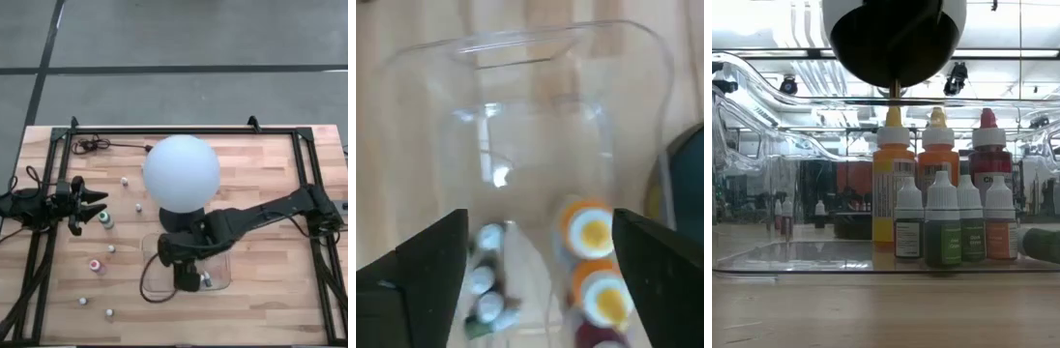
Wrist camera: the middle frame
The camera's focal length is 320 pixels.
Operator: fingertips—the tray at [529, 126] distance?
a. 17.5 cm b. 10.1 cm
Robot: a.
